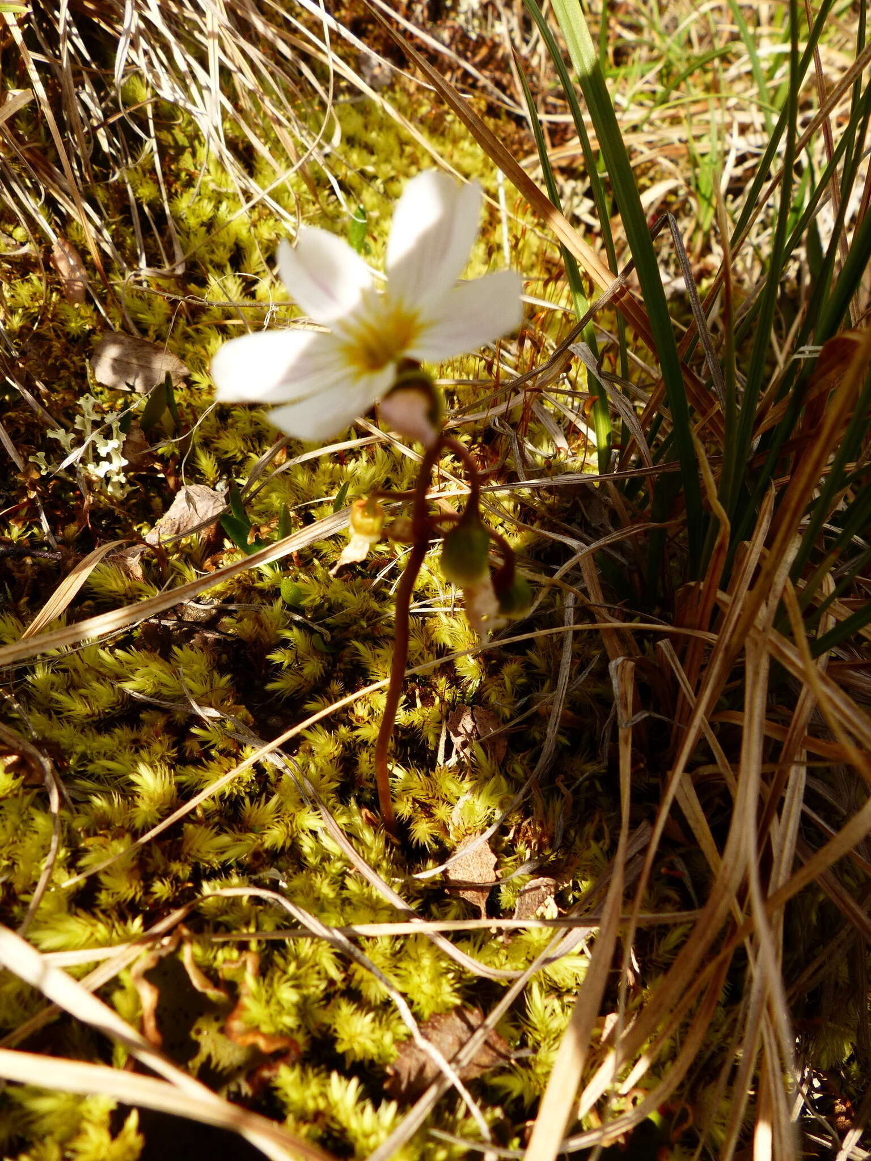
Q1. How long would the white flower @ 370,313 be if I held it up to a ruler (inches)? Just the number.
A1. 0.8

